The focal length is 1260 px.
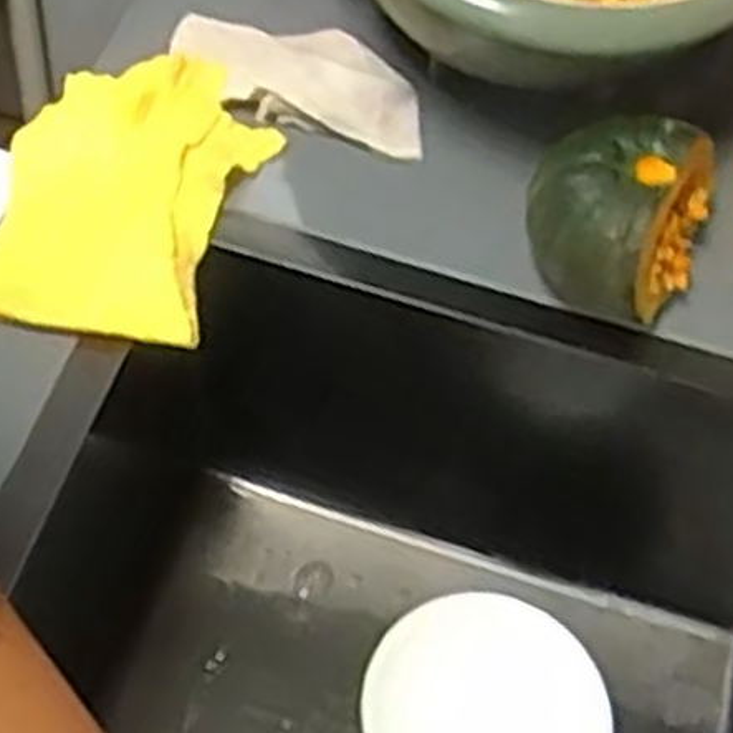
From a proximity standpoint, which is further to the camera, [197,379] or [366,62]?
[197,379]

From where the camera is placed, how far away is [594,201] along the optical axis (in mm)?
570

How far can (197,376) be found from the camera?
760mm

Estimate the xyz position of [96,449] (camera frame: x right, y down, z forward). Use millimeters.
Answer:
(-168, 52, 782)

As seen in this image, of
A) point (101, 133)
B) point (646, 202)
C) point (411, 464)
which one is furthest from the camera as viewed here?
point (411, 464)

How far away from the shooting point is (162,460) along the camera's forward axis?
0.78m

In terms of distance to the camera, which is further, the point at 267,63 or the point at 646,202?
the point at 267,63

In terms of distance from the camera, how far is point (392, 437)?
29.49 inches

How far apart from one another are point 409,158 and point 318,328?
4.62 inches

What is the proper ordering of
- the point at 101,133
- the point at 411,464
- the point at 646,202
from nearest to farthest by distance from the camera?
the point at 646,202 → the point at 101,133 → the point at 411,464

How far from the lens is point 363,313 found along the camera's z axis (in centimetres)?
70.8

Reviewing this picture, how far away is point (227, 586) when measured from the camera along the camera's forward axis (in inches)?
29.81

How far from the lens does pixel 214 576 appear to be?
75.9cm

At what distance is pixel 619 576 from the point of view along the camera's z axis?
2.468ft

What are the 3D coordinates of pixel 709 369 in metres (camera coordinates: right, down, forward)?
(0.165, 0.001, 0.618)

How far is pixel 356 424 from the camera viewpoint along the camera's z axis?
0.75 meters

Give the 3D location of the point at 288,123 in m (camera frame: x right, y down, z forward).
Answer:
(-0.041, -0.130, 0.665)

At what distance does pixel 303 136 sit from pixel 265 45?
0.06 metres

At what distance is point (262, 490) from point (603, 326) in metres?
0.25

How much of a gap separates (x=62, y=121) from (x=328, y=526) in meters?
0.29

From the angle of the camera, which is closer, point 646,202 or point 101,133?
point 646,202

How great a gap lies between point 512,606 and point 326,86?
29.8 centimetres

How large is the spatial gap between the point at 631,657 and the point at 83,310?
38.5cm
